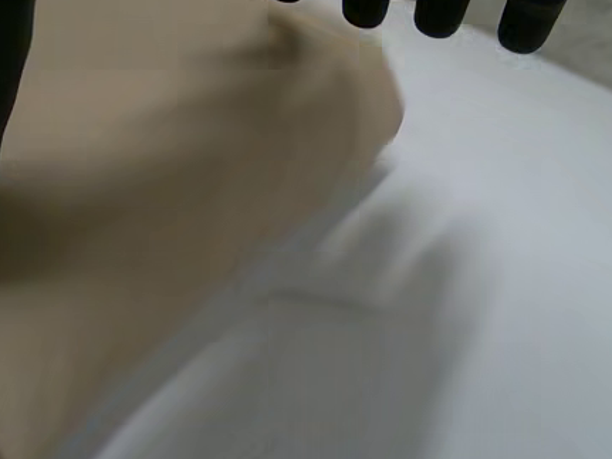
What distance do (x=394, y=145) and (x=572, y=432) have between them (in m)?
0.163

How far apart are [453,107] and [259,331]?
0.254 m

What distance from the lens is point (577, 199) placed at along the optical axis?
1.011 feet

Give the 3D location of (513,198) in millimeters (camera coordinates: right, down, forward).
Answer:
(102, -16, 285)

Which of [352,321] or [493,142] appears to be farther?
[493,142]

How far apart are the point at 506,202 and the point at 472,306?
0.093 meters

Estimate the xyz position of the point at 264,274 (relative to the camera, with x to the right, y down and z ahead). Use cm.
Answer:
(-1.4, 1.5, 18.4)

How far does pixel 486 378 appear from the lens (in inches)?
7.02

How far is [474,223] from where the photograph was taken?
253mm

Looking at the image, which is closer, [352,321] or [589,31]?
[352,321]

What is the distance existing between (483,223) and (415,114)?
105 millimetres

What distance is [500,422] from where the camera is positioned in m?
0.166

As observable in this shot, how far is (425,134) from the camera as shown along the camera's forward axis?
316 mm

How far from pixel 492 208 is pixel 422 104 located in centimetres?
10.9

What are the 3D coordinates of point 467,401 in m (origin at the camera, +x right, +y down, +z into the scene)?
(0.047, 0.050, 0.168)

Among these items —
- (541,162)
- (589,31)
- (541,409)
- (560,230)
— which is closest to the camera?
(541,409)

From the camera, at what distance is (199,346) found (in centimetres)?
15.5

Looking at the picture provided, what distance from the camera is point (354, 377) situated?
16.2 centimetres

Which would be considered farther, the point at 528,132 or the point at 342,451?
the point at 528,132

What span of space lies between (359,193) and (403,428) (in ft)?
0.373

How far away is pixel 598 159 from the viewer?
1.231 feet

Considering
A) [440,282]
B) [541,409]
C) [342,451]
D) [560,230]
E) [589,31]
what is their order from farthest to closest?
[589,31] > [560,230] > [440,282] > [541,409] > [342,451]

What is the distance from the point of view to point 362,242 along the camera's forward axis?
0.216m
